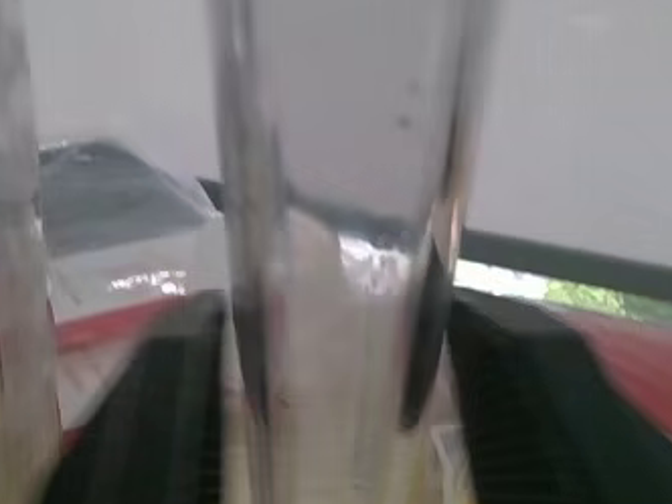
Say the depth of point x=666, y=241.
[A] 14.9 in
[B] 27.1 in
[B]
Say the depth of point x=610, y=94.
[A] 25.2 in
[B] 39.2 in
[A]
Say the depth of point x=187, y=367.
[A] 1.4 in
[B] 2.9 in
[B]
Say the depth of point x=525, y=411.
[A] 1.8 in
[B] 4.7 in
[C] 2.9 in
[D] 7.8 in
[C]
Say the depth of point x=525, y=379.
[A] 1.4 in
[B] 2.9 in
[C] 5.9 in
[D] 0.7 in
[B]
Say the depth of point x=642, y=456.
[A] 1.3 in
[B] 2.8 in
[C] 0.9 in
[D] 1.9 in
[B]
